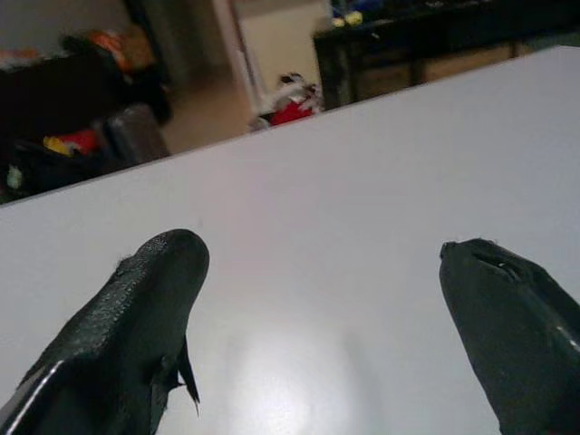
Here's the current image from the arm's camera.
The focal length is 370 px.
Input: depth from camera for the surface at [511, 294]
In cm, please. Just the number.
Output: 7.1
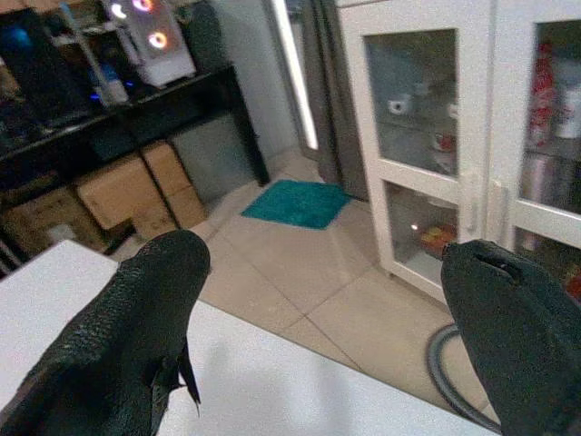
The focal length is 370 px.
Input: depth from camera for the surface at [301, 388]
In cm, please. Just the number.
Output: 26.3
